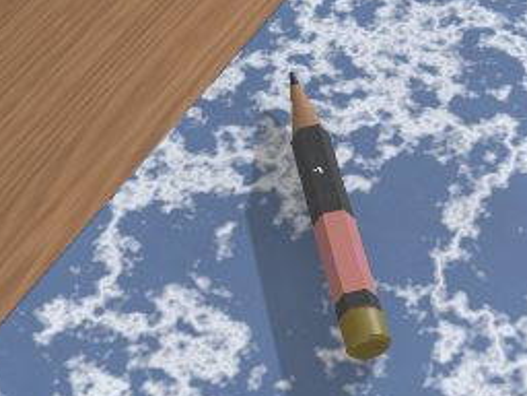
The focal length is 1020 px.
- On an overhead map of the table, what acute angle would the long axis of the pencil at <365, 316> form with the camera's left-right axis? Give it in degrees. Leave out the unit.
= 80
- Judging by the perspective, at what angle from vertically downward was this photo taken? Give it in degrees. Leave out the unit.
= 38
